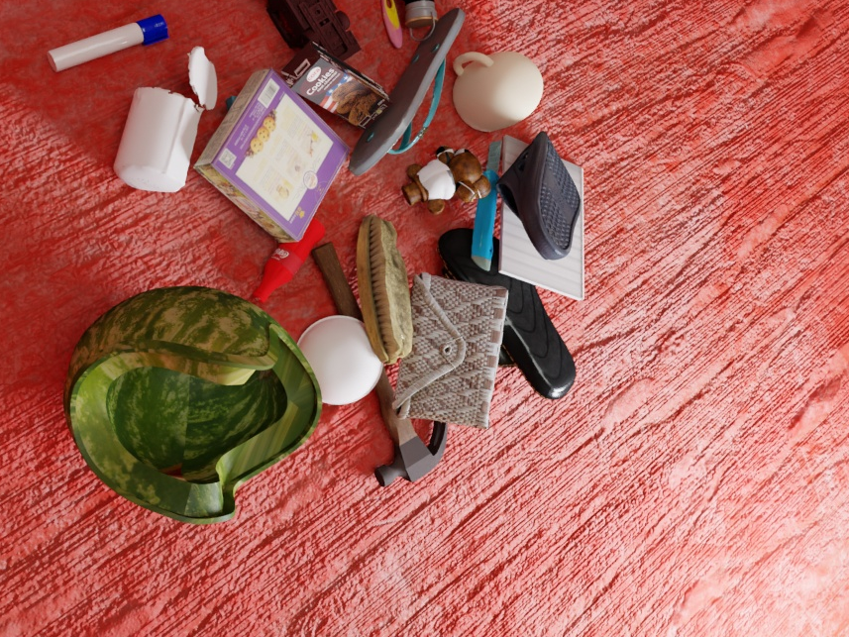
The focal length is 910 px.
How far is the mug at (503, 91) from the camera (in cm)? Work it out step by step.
Edge pixels: (452, 91), (543, 91)
Real span ~ 12.0 cm
Span in pixels = 543 - 452 = 91 px
Depth = focal length * real span / span in pixels = 910 * 12.0 / 91 = 120.0 cm
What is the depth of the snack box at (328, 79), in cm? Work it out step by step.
Edge pixels: (292, 59), (378, 115)
Real span ~ 12.4 cm
Span in pixels = sqrt((378 - 292)**2 + (115 - 59)**2) = 103 px
Depth = focal length * real span / span in pixels = 910 * 12.4 / 103 = 109.6 cm
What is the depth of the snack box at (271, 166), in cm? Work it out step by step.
Edge pixels: (226, 113), (323, 197)
Real span ~ 14.9 cm
Span in pixels = sqrt((323 - 226)**2 + (197 - 113)**2) = 128 px
Depth = focal length * real span / span in pixels = 910 * 14.9 / 128 = 105.9 cm
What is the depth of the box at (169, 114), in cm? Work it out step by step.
Edge pixels: (195, 47), (139, 190)
Real span ~ 17.0 cm
Span in pixels = sqrt((195 - 139)**2 + (190 - 47)**2) = 154 px
Depth = focal length * real span / span in pixels = 910 * 17.0 / 154 = 100.5 cm
